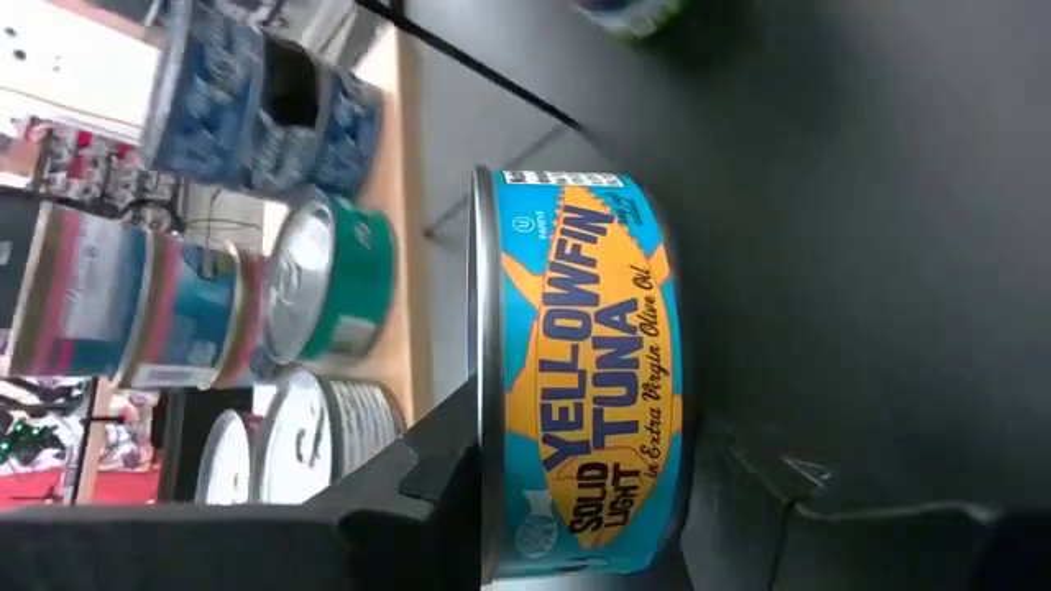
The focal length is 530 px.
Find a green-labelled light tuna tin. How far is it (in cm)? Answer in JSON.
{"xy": [330, 279], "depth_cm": 23.1}
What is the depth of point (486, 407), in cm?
7.5
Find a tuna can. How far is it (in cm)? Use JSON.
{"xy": [575, 339], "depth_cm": 7.7}
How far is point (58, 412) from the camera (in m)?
2.359
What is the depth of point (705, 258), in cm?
29.9
